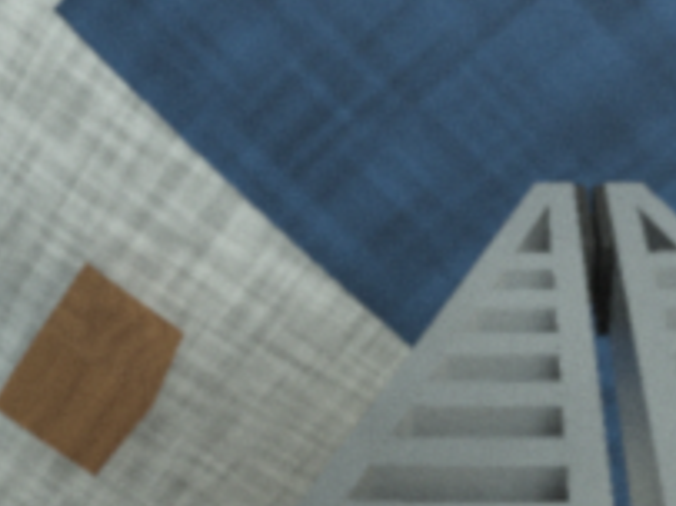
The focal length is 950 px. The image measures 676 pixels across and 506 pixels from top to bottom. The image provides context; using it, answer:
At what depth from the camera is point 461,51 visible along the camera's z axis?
0.185 metres

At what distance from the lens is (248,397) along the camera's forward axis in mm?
232

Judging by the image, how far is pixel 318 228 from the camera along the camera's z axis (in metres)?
0.206

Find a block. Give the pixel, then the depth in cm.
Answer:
(91, 371), 19.7 cm

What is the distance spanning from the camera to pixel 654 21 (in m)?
0.177

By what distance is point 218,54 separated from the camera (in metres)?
0.191

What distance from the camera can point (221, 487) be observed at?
0.811 feet

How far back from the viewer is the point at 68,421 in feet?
0.672
